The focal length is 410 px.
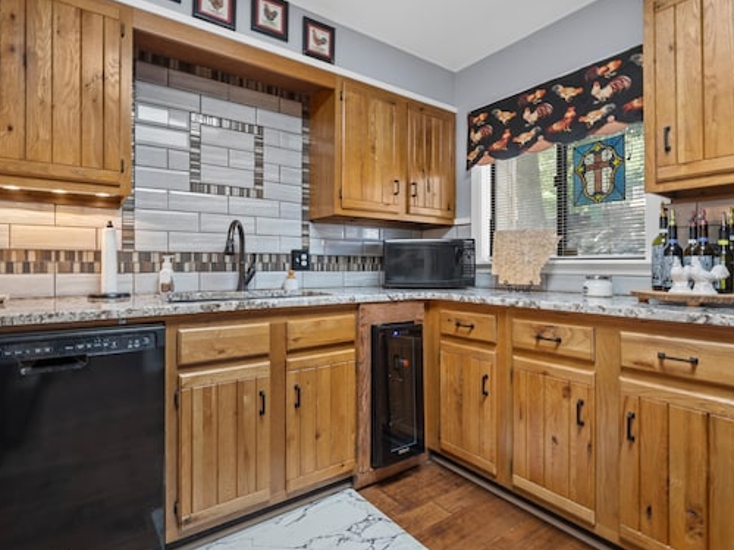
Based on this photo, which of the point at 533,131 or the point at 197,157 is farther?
the point at 533,131

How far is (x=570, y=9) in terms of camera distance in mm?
2477

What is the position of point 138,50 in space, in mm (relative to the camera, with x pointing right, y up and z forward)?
(-1143, 1121, 1938)

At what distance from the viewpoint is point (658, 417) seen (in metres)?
1.59

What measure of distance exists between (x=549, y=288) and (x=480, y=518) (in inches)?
53.3

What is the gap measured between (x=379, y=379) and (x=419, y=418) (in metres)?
0.38

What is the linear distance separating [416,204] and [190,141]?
4.83ft

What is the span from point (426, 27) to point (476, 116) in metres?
0.69

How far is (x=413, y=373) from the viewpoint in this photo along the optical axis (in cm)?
231

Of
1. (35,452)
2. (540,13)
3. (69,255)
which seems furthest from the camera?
(540,13)

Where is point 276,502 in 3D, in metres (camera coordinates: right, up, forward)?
(-0.41, -1.01, 1.85)

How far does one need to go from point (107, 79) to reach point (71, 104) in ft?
0.61

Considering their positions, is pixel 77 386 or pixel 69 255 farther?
pixel 69 255

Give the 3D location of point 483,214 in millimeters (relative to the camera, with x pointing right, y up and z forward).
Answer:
(805, 428, 2996)

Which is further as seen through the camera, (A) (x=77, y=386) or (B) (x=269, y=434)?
(B) (x=269, y=434)

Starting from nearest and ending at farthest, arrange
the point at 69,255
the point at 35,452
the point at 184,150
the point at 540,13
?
the point at 35,452 < the point at 69,255 < the point at 184,150 < the point at 540,13

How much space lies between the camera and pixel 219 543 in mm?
1686

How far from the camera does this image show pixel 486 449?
215 cm

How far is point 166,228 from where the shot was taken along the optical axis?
2.04m

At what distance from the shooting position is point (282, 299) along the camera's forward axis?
1.82 meters

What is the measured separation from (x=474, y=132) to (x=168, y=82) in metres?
2.00

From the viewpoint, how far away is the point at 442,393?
2.36 m

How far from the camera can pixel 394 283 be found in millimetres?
2636
